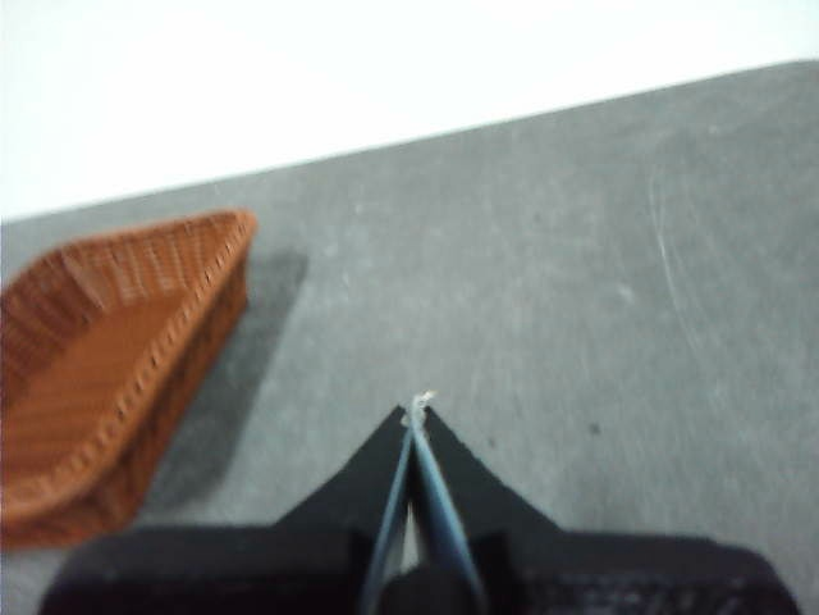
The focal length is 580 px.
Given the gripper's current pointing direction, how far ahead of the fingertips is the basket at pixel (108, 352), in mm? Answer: Approx. 284 millimetres.
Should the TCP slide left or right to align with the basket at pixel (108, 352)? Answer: Left.
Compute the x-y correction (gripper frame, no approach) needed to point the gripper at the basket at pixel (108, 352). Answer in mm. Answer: 237 millimetres left; 121 millimetres down.
